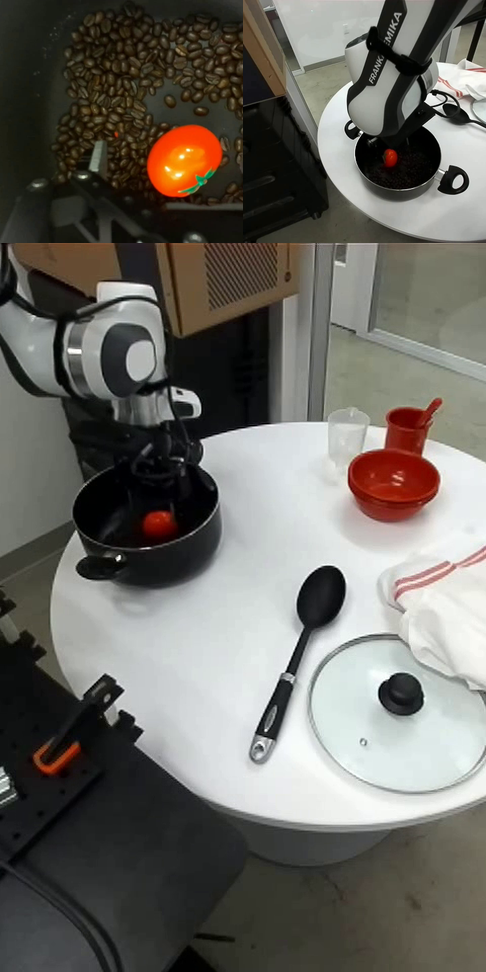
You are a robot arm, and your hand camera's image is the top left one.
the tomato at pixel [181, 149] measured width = 5.9 centimetres
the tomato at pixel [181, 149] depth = 17.5 centimetres
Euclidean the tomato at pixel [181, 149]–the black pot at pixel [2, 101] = 12.7 centimetres
